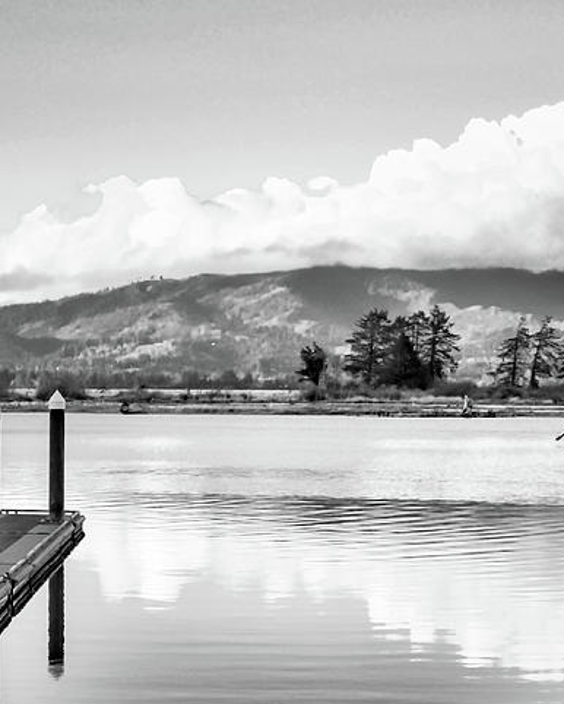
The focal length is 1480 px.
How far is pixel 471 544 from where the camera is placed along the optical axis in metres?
25.1

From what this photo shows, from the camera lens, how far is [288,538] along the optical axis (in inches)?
1001

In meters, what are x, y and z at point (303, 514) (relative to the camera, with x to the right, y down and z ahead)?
(0.43, 3.32, 30.10)

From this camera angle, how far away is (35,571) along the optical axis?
19.5 meters

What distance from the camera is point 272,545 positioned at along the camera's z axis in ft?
79.3

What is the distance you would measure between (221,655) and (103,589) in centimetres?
531

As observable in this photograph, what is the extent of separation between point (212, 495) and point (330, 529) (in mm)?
8089

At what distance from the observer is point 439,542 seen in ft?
82.6

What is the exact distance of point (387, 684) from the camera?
508 inches

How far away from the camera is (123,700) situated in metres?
12.3

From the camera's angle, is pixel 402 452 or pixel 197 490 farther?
pixel 402 452

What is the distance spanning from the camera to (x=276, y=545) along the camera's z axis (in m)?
24.2

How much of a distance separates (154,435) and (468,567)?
50421 millimetres

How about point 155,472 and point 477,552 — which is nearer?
point 477,552

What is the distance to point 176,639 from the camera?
1537 centimetres

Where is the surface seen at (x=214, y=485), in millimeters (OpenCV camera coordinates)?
(-1761, 3471, 38290)

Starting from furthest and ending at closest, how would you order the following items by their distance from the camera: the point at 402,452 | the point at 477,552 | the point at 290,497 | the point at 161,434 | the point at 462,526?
the point at 161,434, the point at 402,452, the point at 290,497, the point at 462,526, the point at 477,552

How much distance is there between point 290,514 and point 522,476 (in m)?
15.7

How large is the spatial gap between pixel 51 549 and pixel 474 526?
31.2ft

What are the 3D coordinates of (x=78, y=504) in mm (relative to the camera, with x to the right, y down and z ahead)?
(-4456, 3343, 32243)

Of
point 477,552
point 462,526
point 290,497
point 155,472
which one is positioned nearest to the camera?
point 477,552

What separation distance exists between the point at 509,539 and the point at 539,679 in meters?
12.8

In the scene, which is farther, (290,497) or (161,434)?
(161,434)
